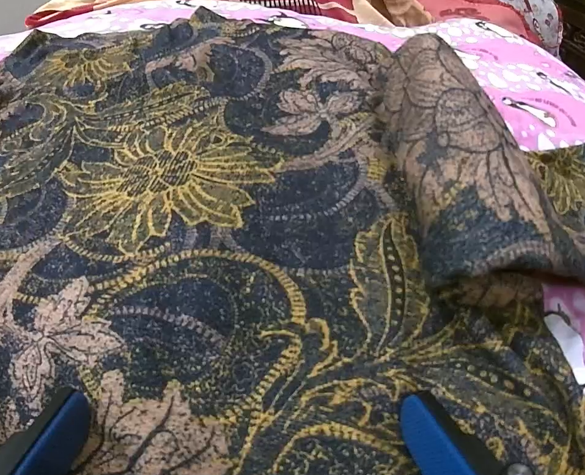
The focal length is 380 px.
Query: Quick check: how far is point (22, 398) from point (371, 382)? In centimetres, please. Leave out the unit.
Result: 11.4
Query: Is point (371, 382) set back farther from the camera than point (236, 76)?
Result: No.
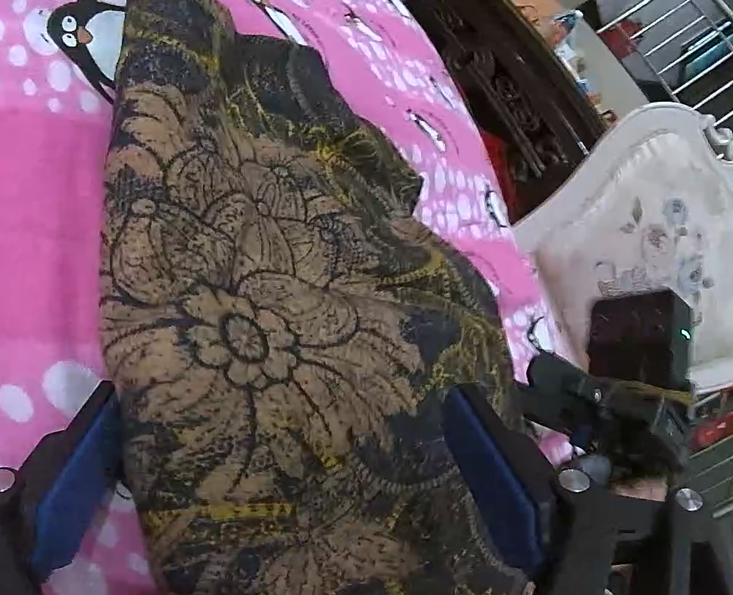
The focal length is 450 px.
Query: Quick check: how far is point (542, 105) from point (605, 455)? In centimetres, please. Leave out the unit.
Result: 100.7
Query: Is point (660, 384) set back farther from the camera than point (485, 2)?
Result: No.
